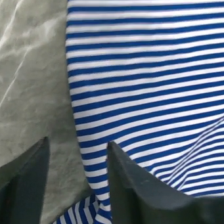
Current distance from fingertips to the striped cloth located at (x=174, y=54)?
It's 5.8 in.
